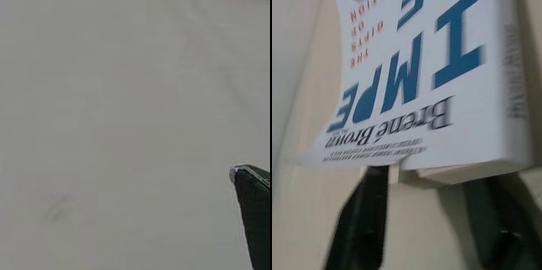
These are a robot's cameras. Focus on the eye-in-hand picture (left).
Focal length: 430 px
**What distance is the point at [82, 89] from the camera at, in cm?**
43.4 centimetres

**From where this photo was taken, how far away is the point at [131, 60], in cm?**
47.2 centimetres

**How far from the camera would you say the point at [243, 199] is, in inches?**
4.5 inches

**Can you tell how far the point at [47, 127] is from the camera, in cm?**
39.4 centimetres

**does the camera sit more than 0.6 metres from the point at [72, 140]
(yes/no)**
no

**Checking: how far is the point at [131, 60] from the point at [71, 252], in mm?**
237 millimetres

